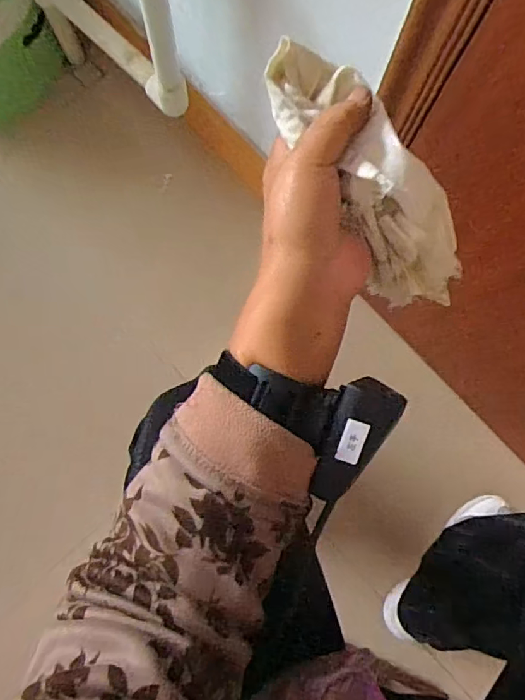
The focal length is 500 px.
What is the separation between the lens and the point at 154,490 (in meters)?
0.271

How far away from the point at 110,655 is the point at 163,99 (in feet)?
2.279

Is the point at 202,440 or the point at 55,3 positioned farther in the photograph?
the point at 55,3

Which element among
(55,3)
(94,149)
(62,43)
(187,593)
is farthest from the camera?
(94,149)

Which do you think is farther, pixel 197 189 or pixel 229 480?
pixel 197 189

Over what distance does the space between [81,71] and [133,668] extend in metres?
0.991

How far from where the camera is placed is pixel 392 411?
0.276 metres

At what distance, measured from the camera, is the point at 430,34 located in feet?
1.218

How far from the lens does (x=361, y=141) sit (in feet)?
0.917

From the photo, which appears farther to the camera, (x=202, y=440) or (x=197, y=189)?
(x=197, y=189)

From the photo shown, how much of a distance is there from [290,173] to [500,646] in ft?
1.667

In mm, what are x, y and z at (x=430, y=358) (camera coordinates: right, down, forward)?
(275, 14, 820)

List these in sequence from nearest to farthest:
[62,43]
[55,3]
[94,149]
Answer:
[55,3] → [62,43] → [94,149]

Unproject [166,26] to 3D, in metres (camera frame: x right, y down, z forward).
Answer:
(-0.115, -0.388, 0.591)

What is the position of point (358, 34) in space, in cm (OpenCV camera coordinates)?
(10.5, -34.6, 54.5)

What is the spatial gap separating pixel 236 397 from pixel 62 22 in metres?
0.897

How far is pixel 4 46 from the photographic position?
0.835 meters

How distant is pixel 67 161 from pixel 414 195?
88.5 centimetres

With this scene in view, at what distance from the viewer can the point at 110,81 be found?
3.070 ft

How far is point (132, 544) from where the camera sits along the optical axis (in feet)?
0.865

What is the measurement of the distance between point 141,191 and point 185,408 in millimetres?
849

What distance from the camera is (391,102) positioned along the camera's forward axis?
45.0cm

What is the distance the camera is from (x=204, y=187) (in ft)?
3.429
